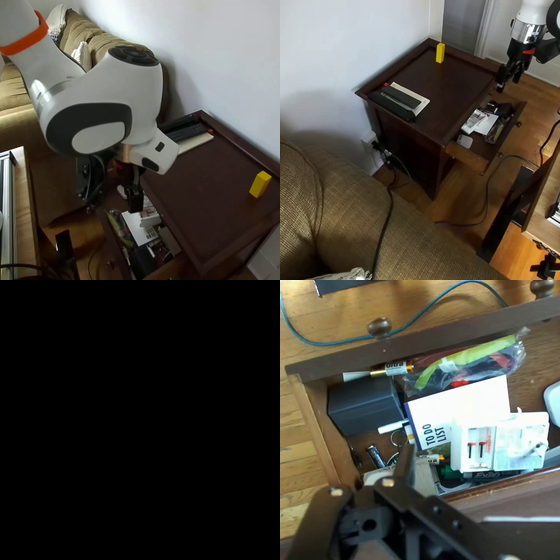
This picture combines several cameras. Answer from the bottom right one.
Prompt: Work out how far the surface at <360, 304> is from the camera's viewpoint.
Response: Approximately 33.6 in.

Prompt: Work out how far the surface at <290, 517> is from the camera's viewpoint.
Response: Approximately 40.4 in.

Prompt: Work out how far the surface at <357, 498> is from the camera's viewpoint.
Response: Approximately 4.5 in.

Prompt: Work out how far the surface at <445, 293> is from the camera's viewpoint.
Response: Approximately 33.4 in.

